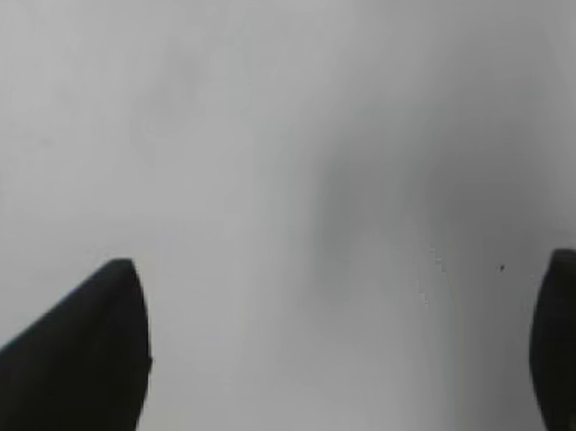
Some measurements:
farther from viewpoint the surface at (480, 86) vs the surface at (73, 409) ... The surface at (480, 86)
3D distance between the surface at (73, 409) and the surface at (548, 67) ... 26.1 cm
measured depth of the surface at (339, 162) ... 30.4 cm
